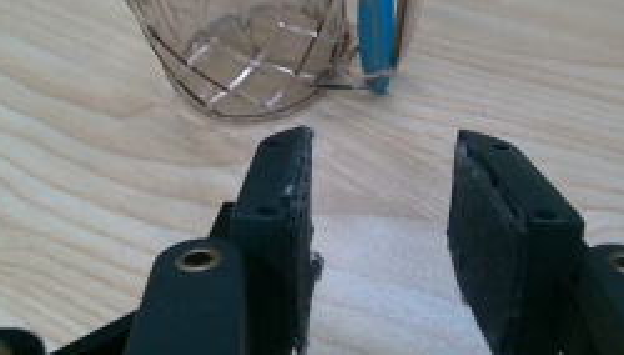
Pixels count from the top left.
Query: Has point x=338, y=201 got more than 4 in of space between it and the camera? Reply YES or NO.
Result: YES.
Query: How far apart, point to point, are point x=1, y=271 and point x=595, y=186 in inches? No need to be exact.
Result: 7 in.
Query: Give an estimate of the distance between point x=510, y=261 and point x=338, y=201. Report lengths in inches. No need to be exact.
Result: 4 in.
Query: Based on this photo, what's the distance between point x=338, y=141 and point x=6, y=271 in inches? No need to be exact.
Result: 4 in.
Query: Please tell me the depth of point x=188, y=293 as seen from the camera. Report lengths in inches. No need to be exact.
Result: 3 in.
